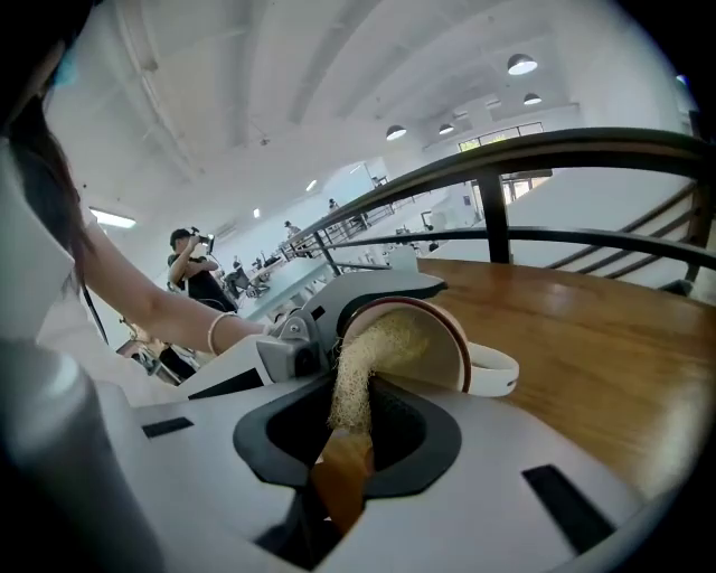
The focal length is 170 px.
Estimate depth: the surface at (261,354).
9.3 cm
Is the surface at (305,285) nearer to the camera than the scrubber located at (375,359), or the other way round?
the scrubber located at (375,359)
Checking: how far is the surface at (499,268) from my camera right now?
35.6 cm
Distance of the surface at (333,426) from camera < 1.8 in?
no
